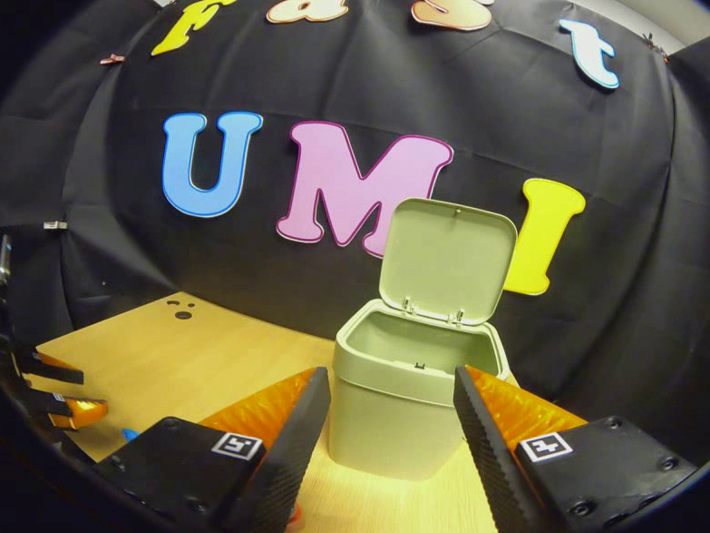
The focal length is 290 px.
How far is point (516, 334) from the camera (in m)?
0.676
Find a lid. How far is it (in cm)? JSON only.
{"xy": [451, 241], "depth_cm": 42.2}
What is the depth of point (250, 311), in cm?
76.5
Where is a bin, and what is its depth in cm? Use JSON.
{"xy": [418, 331], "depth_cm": 46.7}
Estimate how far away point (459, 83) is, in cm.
50.6
